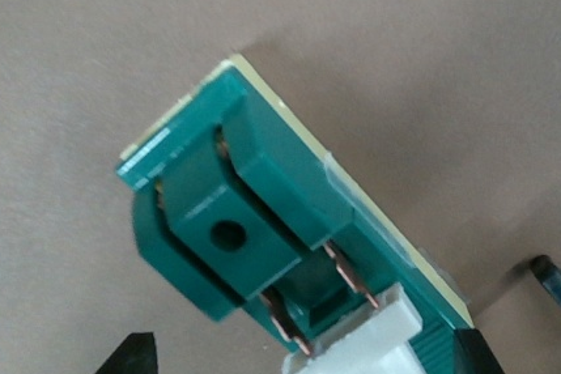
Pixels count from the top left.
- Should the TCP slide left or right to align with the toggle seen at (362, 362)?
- Right.
